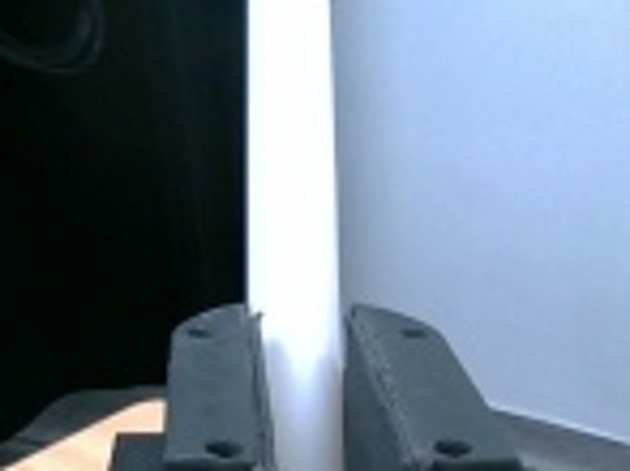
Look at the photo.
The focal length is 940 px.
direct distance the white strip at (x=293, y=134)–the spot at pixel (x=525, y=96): 152.2 cm
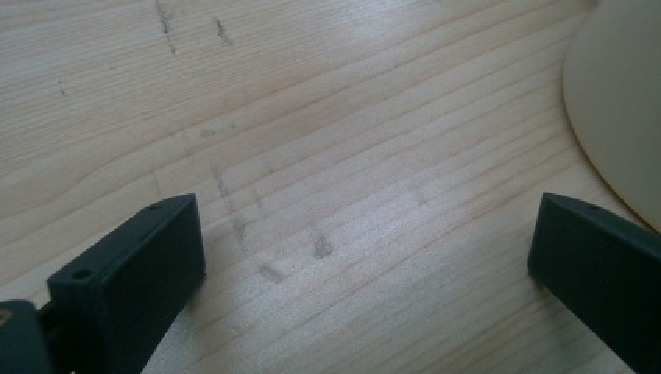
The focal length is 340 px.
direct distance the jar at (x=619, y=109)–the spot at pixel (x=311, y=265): 10.8 cm
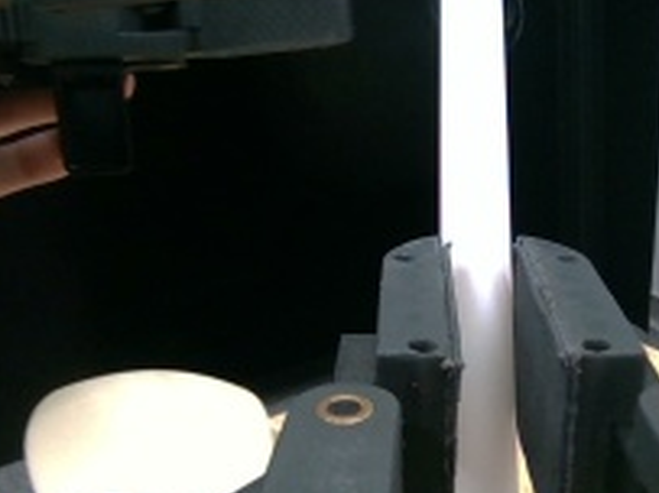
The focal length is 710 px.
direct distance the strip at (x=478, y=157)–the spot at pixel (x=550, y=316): 2.6 cm
